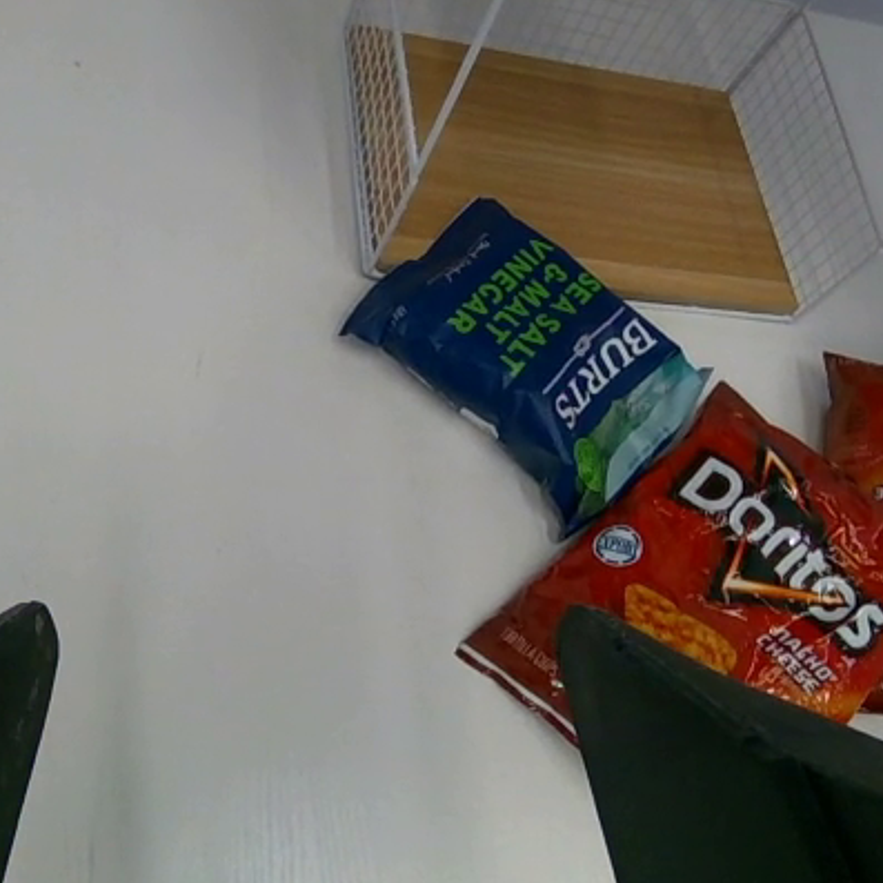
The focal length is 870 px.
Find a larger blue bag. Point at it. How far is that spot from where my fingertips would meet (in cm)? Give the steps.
Where the fingertips would meet: at (312, 630), depth ~ 14.9 cm
Larger blue bag: at (494, 319), depth ~ 44.8 cm
Forward = object depth - fingertip depth = 44.8 - 14.9 = 29.9 cm
Right of the fingertips ~ 9.0 cm
Down from the fingertips ~ -12.2 cm
Total distance = sqrt(forward**2 + right**2 + down**2) = sqrt(29.9**2 + 9.0**2 + (-12.2)**2) = 33.5 cm
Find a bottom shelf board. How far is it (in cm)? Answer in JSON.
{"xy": [623, 165], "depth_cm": 57.3}
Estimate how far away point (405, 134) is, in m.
0.464
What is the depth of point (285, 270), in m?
0.486
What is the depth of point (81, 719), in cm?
37.3
